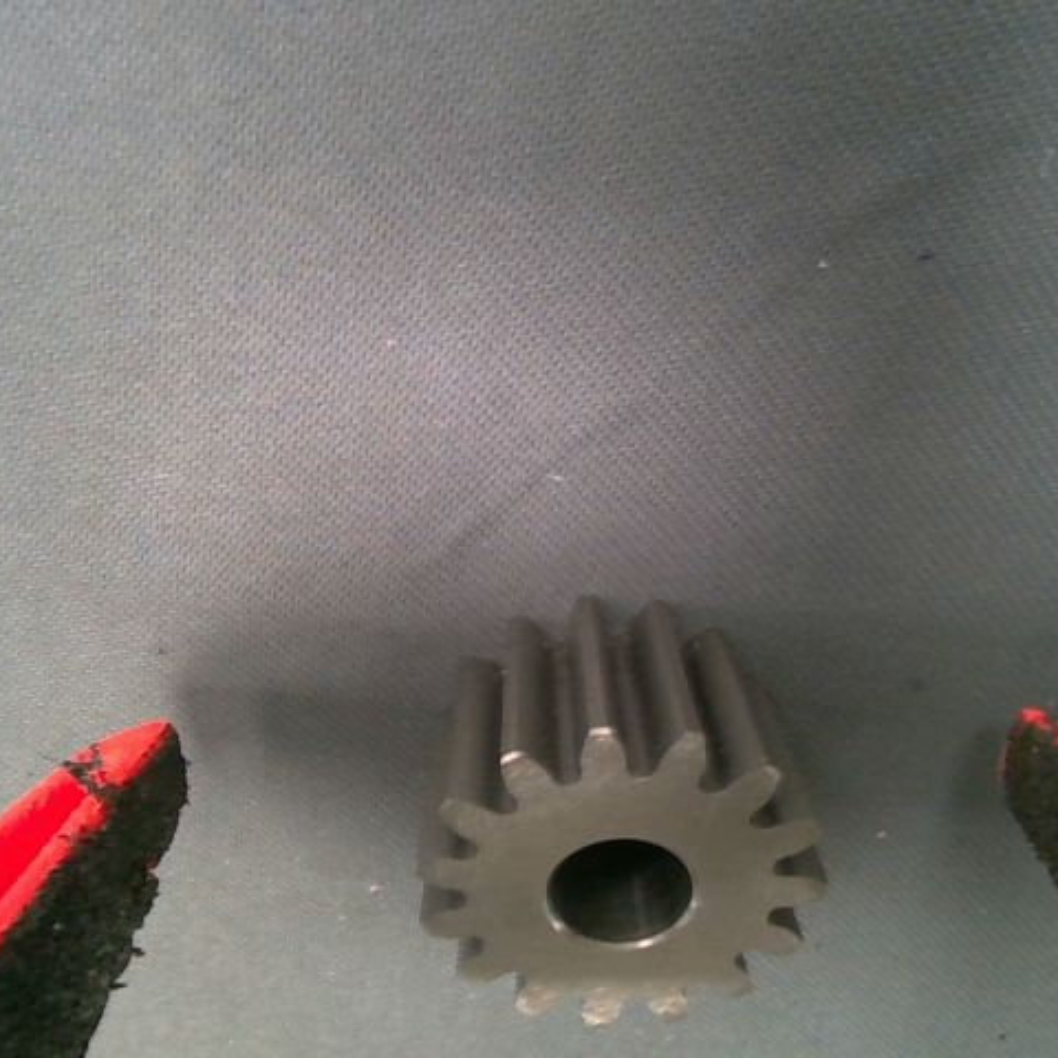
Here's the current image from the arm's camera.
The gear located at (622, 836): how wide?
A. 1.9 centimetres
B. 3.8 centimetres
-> B
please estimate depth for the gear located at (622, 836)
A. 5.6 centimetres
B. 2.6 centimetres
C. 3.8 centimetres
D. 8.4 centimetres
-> D
